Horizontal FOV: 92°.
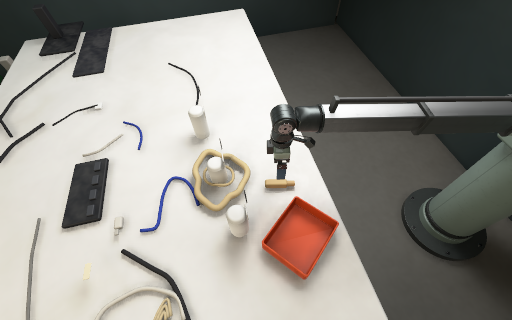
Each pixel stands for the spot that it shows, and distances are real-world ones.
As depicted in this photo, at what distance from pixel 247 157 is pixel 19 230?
92.1 cm

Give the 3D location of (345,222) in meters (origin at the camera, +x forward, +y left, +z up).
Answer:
(1.659, -0.599, -0.418)

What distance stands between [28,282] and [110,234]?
0.272m

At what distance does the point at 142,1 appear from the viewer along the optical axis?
247.2 cm

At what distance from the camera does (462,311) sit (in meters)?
1.350

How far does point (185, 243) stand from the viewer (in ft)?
2.937

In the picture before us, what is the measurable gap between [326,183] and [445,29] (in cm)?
139.8

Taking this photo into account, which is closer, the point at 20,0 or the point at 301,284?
the point at 301,284

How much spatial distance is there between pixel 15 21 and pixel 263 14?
244.9 cm

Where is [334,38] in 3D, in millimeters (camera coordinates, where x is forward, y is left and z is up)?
(2967, -939, 1453)

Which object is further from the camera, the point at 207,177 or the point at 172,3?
the point at 172,3

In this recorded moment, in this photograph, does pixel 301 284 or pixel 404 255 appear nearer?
pixel 301 284

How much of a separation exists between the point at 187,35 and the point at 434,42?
72.76 inches

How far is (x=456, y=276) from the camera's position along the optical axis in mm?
1450

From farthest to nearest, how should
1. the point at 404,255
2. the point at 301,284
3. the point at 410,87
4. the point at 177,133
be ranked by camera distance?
the point at 410,87 > the point at 404,255 > the point at 177,133 > the point at 301,284

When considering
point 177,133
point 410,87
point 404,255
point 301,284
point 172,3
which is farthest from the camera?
point 172,3

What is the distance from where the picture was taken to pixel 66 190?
1040 millimetres

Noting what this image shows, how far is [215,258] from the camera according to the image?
862 mm

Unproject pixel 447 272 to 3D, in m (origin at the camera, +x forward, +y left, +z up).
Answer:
(1.464, -1.130, -0.664)

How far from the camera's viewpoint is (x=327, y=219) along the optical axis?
2.915 feet

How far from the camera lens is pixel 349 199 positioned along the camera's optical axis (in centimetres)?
175.5

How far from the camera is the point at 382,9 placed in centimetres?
234.8

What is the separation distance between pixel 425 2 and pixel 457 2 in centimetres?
27.9
